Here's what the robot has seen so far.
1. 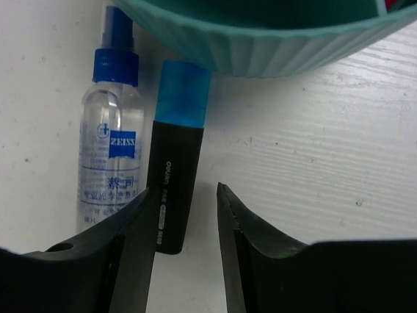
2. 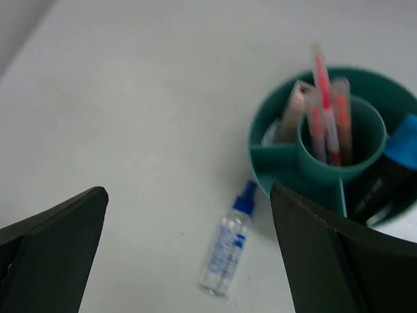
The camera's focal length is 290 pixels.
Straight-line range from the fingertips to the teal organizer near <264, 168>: one hundred sixty-five millimetres.
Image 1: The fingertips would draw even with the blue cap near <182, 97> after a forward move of thirty-five millimetres.
